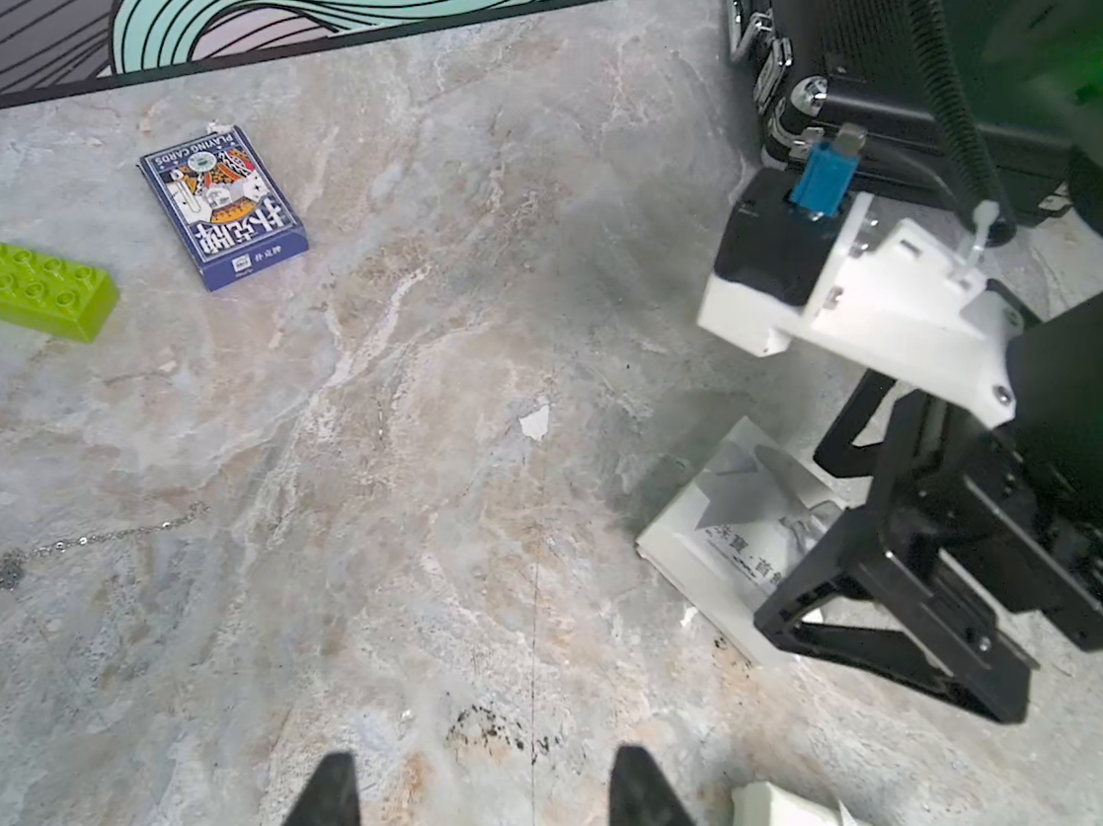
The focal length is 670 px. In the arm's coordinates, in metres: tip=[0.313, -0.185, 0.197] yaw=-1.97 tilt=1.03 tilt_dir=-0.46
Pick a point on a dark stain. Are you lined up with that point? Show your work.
Dark stain: at (493, 728)
Going straight down, the gripper lands at: (434, 811)
Offset right in the image ≈ 0.023 m
Offset up in the image ≈ 0.027 m
Image right, in the arm's axes = (cos(yaw), sin(yaw)) = (cos(-1.97), sin(-1.97)) = (-0.389, -0.921)
Image up, in the arm's axes = (-sin(yaw), cos(yaw)) = (0.921, -0.389)
Move = offset right · image right + offset up · image up = 0.023 · (-0.389, -0.921) + 0.027 · (0.921, -0.389) = (0.016, -0.032) m
New position = tip + move = (0.313, -0.185) + (0.016, -0.032) = (0.329, -0.217) m
Length of the move = √(0.016² + (-0.032)²) = 0.036 m
Lined up (within 0.02 m)? 0.036 ≥ 0.02, so no
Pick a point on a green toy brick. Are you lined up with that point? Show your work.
Green toy brick: at (39, 289)
Going straight down, the gripper lands at: (434, 811)
Offset right in the image ≈ -0.204 m
Offset up in the image ≈ 0.208 m
Image right, in the arm's axes = (cos(yaw), sin(yaw)) = (cos(-1.97), sin(-1.97)) = (-0.389, -0.921)
Image up, in the arm's axes = (-sin(yaw), cos(yaw)) = (0.921, -0.389)
Move = offset right · image right + offset up · image up = -0.204 · (-0.389, -0.921) + 0.208 · (0.921, -0.389) = (0.271, 0.107) m
New position = tip + move = (0.313, -0.185) + (0.271, 0.107) = (0.584, -0.078) m
Length of the move = √(0.271² + 0.107²) = 0.291 m
Lined up (within 0.02 m)? 0.291 ≥ 0.02, so no
